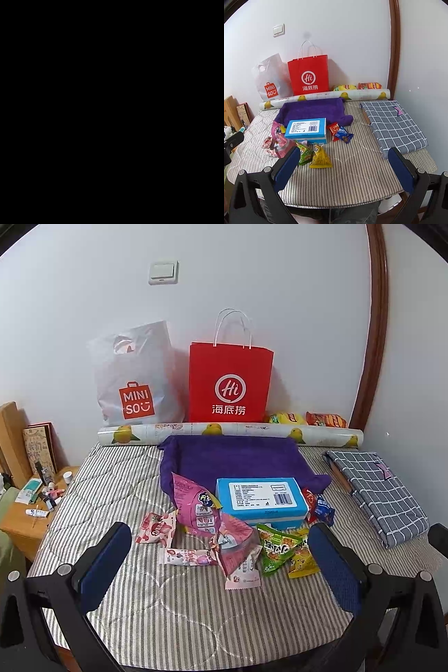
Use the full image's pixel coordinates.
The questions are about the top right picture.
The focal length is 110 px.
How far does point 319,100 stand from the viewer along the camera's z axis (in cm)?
59.9

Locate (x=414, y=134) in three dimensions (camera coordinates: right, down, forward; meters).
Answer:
(0.324, 0.091, 0.343)

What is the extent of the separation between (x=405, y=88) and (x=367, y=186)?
63.4cm

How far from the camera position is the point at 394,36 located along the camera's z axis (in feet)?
1.70

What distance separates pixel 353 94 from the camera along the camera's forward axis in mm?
603

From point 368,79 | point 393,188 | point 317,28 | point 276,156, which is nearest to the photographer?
point 393,188

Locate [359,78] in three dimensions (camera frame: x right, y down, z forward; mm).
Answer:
(162, -245, 725)

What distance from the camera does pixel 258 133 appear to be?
43.6cm

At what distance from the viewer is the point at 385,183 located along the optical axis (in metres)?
0.24

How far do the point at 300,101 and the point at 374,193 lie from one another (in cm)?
57.0

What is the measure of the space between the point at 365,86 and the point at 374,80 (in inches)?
4.85

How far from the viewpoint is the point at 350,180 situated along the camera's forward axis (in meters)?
0.26

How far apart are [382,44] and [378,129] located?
24.08 inches

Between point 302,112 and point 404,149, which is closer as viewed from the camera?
point 404,149

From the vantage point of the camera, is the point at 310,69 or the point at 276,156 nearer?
the point at 276,156

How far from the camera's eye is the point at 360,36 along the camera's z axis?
0.56 m

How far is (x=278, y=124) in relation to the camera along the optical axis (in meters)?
0.37
